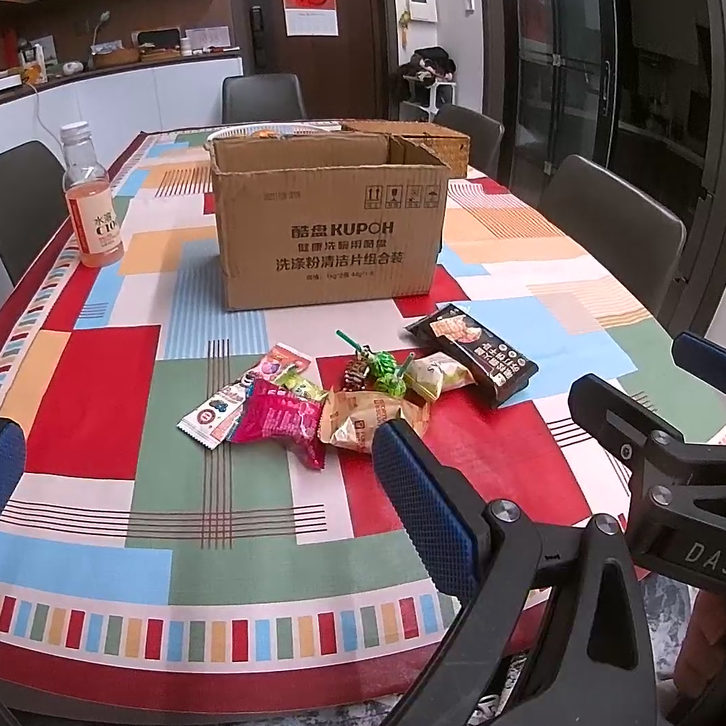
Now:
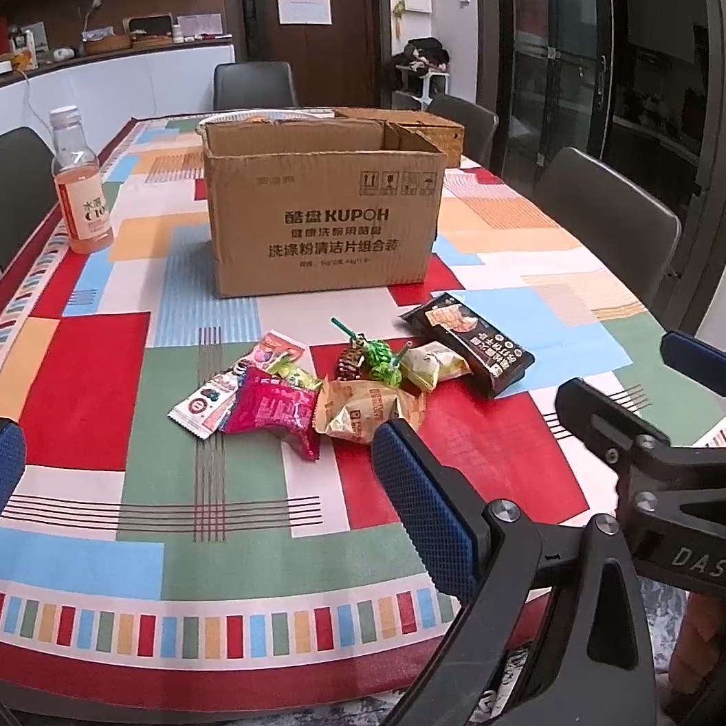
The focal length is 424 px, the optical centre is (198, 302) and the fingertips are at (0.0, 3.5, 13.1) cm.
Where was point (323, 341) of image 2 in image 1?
[329, 353]
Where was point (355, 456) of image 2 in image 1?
[359, 465]
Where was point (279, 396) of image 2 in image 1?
[285, 407]
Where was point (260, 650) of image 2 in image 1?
[265, 654]
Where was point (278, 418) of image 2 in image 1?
[284, 428]
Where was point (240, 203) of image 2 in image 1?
[248, 218]
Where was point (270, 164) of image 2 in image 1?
[276, 180]
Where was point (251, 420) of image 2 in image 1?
[258, 430]
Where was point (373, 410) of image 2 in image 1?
[377, 420]
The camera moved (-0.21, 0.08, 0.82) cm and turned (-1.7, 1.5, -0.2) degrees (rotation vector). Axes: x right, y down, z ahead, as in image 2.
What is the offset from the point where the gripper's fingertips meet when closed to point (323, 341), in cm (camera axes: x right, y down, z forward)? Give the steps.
Same point in image 1: (329, 353)
Lens distortion: small
With the camera's turn undone = (329, 353) rotated by (1.7, -1.5, 0.2) degrees = (316, 340)
Shift in x = 316 - 323 = -7 px, too small to triangulate
Depth by eye ≈ 36.6 cm
Right of the camera ≈ 11.2 cm
Down from the camera ≈ 3.5 cm
Offset = (right, down, depth) - fingertips = (11.2, 3.5, 36.6) - (0.0, 3.5, 13.1) = (11.2, 0.0, 23.5) cm
Between the fingers? no
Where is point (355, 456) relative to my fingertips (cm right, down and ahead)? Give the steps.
Same point in image 1: (359, 465)
Lens distortion: too large to triangulate
Depth by eye ≈ 26.6 cm
Right of the camera ≈ 10.9 cm
Down from the camera ≈ 10.7 cm
Offset = (right, down, depth) - fingertips = (10.9, 10.7, 26.6) - (0.0, 3.5, 13.1) = (10.9, 7.2, 13.5) cm
Between the fingers? no
